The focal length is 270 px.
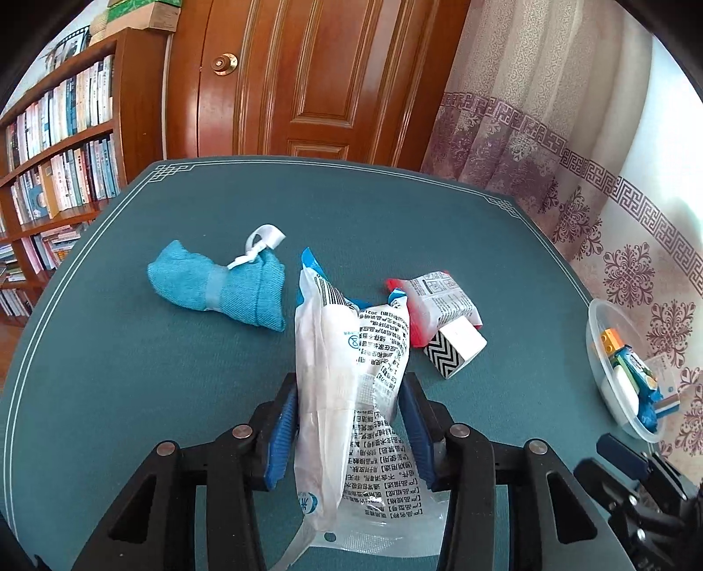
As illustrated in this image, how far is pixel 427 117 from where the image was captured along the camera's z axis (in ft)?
2.206

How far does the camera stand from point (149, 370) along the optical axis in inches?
5.67

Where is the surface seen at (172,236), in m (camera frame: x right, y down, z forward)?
(-0.192, -0.076, 0.232)

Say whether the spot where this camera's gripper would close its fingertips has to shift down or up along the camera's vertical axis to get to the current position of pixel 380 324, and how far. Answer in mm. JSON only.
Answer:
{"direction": "up", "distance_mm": 28}

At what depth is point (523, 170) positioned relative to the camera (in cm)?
45.7

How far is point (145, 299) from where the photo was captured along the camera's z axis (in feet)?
0.583

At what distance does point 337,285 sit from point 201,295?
0.366 feet

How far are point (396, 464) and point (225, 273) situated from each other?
15.4 cm

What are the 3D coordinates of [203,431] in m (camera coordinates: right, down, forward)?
(-0.089, 0.073, 0.131)

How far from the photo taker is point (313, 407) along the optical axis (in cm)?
9.5

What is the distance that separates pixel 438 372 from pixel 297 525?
0.467 ft

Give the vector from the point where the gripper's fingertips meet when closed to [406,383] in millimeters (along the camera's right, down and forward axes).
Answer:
(22, -4, -24)

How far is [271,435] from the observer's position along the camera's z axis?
0.245 feet

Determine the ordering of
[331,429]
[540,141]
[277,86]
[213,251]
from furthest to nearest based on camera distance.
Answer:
[277,86], [540,141], [213,251], [331,429]

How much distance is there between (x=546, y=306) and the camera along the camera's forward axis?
0.278 m

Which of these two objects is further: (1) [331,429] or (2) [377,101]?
(2) [377,101]

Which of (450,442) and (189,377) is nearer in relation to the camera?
(450,442)

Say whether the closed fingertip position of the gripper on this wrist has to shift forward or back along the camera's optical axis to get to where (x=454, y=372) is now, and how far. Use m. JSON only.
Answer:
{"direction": "forward", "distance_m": 0.048}

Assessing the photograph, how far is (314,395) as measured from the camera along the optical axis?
97mm

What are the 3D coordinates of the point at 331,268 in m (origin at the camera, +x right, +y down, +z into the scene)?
(-0.020, -0.036, 0.242)

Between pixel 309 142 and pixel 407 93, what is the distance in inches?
13.33

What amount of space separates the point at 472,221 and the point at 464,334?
27.0cm

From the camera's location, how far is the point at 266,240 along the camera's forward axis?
0.594ft

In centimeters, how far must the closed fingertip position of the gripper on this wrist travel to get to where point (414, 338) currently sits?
8.2

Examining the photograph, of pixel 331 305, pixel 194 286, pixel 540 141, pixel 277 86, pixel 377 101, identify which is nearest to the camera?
pixel 331 305

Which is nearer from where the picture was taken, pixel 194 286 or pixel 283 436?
pixel 283 436

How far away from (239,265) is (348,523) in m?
0.162
